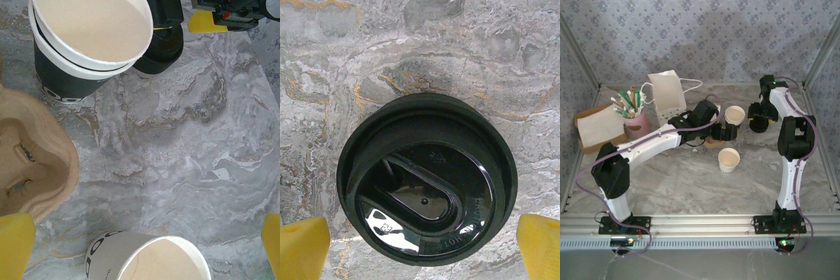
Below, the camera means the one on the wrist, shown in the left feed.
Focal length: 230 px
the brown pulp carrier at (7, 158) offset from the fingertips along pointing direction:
10.9 centimeters
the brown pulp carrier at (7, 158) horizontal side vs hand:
left
